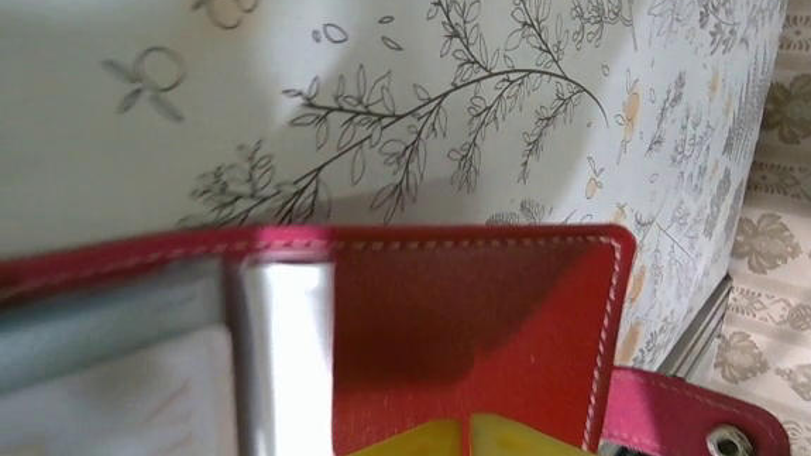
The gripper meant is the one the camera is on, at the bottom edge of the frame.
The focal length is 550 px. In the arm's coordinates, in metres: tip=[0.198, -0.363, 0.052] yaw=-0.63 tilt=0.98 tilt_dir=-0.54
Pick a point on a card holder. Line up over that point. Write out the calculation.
Card holder: pixel (473, 326)
Spot straight below the gripper: (430, 426)
Error right in the picture ≈ 0.009 m
Error up in the picture ≈ 0.016 m
Picture right, in the arm's axes = (cos(yaw), sin(yaw)) = (cos(-0.63), sin(-0.63)) = (0.808, -0.589)
Picture up, in the arm's axes = (-sin(yaw), cos(yaw)) = (0.589, 0.808)
Move = error right × picture right + error up × picture up = 0.009 × (0.808, -0.589) + 0.016 × (0.589, 0.808) = (0.017, 0.008) m
New position = tip + move = (0.198, -0.363) + (0.017, 0.008) = (0.215, -0.355) m
Distance to move = √(0.017² + 0.008²) = 0.019 m
Lined up already (within 0.02 m)? 0.019 < 0.02, so yes
